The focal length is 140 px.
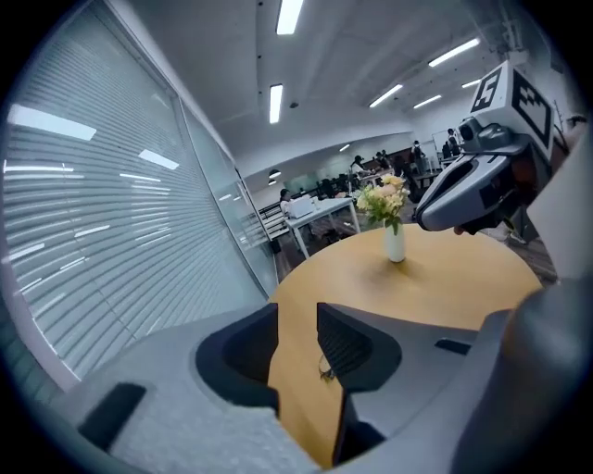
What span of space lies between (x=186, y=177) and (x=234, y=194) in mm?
1247

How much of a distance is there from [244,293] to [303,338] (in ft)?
1.93

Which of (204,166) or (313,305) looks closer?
(313,305)

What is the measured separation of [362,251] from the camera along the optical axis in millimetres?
664

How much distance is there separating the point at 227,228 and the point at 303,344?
962 mm

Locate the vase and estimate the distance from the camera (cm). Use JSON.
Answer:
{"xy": [396, 243], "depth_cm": 45.3}

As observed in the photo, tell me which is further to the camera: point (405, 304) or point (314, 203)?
point (314, 203)

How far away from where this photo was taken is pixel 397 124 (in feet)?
13.44

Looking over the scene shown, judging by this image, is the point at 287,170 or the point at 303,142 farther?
the point at 287,170

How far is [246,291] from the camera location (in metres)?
0.88

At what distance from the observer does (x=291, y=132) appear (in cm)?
377.0

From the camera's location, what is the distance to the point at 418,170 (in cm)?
499.3

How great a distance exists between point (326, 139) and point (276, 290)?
4.97 m

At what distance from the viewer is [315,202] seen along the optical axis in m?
2.27

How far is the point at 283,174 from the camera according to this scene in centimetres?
474.9

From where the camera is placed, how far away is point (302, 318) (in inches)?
17.19

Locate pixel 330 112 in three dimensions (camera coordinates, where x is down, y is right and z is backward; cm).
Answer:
(-411.1, 112.2, -367.2)

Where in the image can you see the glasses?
[325,370]

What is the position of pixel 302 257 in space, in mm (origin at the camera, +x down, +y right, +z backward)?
(414, 117, -2651)
